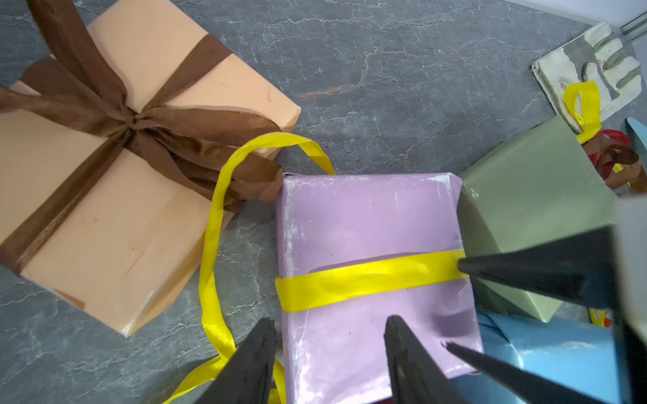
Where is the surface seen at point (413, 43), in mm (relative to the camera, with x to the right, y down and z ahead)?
(117, -194, 299)

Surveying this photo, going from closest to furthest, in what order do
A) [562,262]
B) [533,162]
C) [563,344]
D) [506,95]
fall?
1. [562,262]
2. [563,344]
3. [533,162]
4. [506,95]

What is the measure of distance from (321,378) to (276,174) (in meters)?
0.11

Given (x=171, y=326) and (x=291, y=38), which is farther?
(x=291, y=38)

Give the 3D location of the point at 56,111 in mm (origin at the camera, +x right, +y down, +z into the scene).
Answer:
(-144, -46, 125)

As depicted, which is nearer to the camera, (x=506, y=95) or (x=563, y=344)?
(x=563, y=344)

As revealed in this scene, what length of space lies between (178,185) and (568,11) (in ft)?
2.24

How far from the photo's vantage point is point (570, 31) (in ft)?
1.33

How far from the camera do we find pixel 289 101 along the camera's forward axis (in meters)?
0.17

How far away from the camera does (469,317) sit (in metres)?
0.16

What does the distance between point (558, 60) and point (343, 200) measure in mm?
478

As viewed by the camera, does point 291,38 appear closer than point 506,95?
Yes

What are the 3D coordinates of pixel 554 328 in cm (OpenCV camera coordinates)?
(19.6, 10.1, 19.5)

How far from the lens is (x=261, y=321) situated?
88 millimetres

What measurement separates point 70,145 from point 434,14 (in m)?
0.41

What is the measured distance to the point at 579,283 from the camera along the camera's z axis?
12.1cm

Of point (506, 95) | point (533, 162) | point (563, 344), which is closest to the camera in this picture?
point (563, 344)

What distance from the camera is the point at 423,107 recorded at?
28.5 centimetres

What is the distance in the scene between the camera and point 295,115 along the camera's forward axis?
173 millimetres

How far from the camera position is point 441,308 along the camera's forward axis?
0.15m

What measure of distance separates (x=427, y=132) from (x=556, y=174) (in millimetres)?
132

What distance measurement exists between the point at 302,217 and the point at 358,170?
0.12 m

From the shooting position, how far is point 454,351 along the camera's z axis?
0.382 feet
